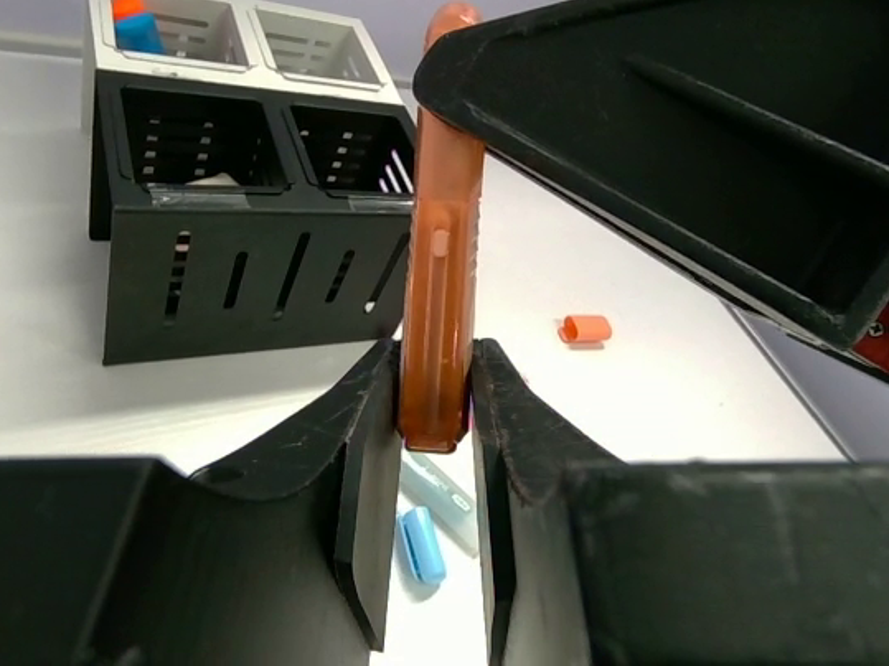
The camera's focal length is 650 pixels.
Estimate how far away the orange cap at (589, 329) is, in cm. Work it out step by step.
Real size ≈ 4.6 cm
Opposite edges: (558, 329), (611, 329)
Size in the image = 611 - 558 = 53 px
Distance = focal length * real size / size in the image = 650 * 4.6 / 53 = 56.4 cm
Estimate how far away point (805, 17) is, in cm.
9.9
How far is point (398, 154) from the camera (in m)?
0.428
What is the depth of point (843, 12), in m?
0.098
